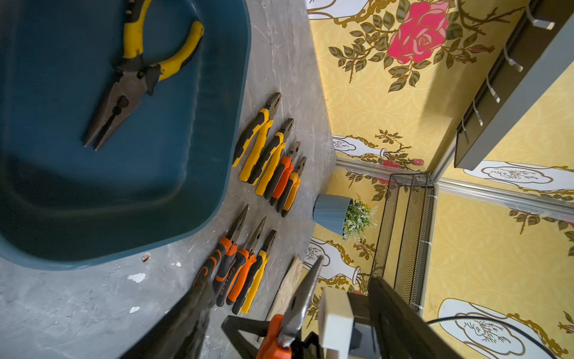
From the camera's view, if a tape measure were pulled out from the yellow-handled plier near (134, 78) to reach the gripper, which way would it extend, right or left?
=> right
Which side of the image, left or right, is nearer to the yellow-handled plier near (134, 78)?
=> left
